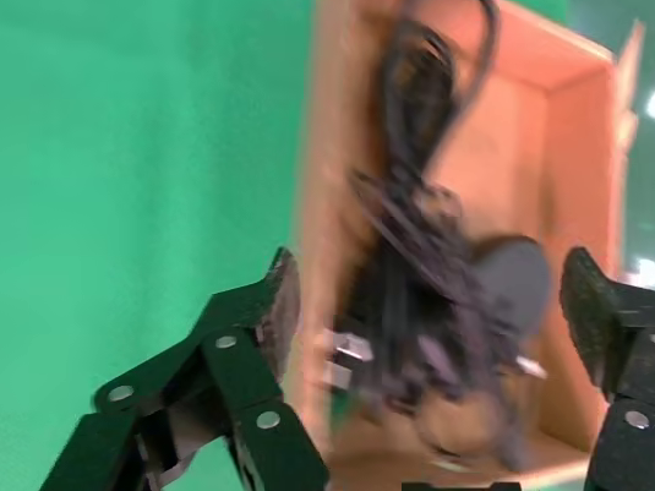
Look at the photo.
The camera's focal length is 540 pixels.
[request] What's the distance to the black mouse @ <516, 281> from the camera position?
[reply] 29.7 cm
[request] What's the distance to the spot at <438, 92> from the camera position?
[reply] 27.6 cm
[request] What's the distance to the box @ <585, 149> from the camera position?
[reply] 32.0 cm
